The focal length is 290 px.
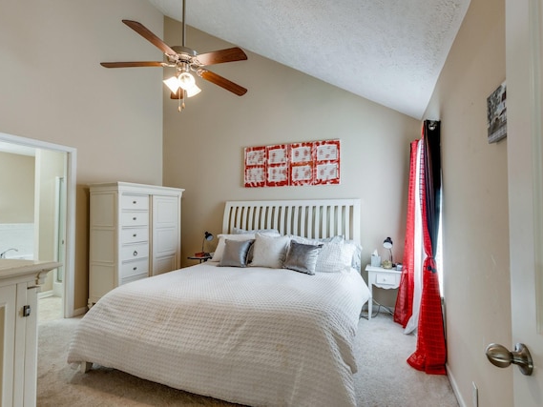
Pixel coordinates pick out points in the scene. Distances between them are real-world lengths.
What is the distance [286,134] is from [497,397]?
3.55 metres

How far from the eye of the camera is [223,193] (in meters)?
4.60

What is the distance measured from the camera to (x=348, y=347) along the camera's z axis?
1.76 meters

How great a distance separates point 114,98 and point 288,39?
2.65m

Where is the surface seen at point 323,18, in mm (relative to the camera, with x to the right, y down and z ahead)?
(404, -1447, 2278)

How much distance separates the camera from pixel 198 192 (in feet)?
15.6

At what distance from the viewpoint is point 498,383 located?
4.09 feet

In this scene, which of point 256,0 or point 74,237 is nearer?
point 256,0

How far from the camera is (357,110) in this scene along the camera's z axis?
384 centimetres

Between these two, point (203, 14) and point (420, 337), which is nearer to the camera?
point (420, 337)

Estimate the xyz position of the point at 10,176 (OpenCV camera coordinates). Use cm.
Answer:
(-437, -45, 497)

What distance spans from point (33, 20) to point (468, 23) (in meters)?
4.22

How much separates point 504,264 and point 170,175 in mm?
4667

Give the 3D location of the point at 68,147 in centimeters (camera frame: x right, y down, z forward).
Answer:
(-249, -69, 363)

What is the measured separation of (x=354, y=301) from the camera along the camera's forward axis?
239 centimetres

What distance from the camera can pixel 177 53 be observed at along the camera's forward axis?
2.27m

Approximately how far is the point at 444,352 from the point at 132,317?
2.44 m

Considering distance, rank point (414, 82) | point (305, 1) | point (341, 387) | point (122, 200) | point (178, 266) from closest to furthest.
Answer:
point (341, 387) → point (305, 1) → point (414, 82) → point (122, 200) → point (178, 266)

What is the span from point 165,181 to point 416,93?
393 cm

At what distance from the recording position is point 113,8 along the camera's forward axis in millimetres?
4120

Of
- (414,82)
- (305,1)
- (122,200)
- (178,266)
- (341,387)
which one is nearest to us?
(341,387)

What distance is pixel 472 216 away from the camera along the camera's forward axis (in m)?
1.58

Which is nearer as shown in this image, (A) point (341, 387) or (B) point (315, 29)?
(A) point (341, 387)
